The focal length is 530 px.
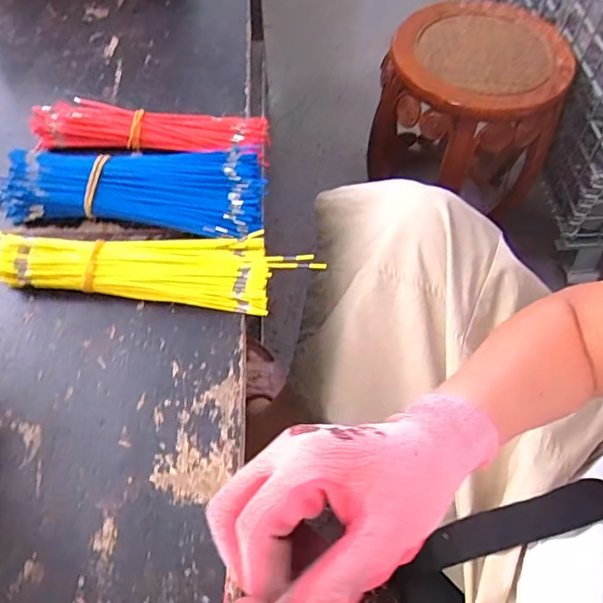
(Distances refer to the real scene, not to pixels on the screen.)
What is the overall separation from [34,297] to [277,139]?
0.90 metres

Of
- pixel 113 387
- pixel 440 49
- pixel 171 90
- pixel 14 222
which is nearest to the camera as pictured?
pixel 113 387

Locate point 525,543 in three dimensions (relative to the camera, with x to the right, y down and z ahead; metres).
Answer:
(0.175, 0.188, 0.406)

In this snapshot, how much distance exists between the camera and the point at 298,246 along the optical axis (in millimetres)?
1250

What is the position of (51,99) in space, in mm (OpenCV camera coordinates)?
(-282, -228, 597)

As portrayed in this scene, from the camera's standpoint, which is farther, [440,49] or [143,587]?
[440,49]

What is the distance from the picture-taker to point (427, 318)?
0.51 metres

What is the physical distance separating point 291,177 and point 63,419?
920 mm

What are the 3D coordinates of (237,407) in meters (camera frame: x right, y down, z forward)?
(-0.051, 0.084, 0.416)

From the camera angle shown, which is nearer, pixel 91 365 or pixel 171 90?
pixel 91 365

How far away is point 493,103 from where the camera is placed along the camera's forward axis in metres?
0.86

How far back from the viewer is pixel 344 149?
4.155ft

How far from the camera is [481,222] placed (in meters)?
0.52

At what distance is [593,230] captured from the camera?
102.6 cm

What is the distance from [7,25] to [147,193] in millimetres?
375

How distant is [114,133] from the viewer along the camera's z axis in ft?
1.80

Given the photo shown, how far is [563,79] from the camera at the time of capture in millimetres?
930

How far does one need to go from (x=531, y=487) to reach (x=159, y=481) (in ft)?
0.97

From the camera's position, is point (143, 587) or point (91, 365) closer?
point (143, 587)

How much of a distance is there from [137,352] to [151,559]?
0.528 ft

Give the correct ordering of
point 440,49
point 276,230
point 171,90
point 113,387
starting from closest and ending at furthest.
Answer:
point 113,387 < point 171,90 < point 440,49 < point 276,230

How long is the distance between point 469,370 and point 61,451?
0.31 meters

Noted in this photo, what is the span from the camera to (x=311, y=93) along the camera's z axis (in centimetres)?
141.7
